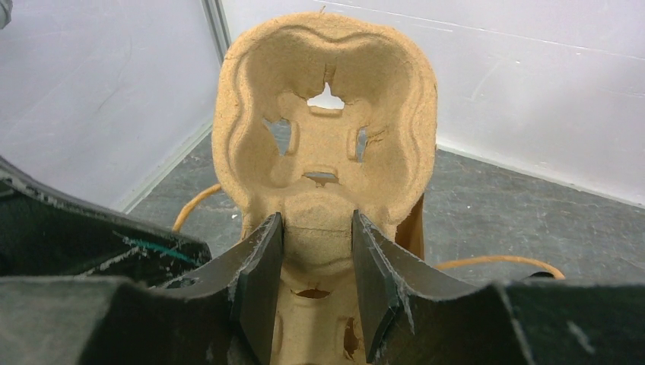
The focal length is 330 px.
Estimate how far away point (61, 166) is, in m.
0.548
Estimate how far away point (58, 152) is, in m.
0.535
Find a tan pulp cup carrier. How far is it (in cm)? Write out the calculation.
Location: (309, 49)
Edge pixels: (221, 184), (422, 193)
Size in the image = √((422 − 221)² + (193 − 184)²) = 201 px
Real size ≈ 9.3 cm
Distance = focal length × real size / size in the image = 330 × 9.3 / 201 = 15.3 cm
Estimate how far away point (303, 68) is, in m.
0.175
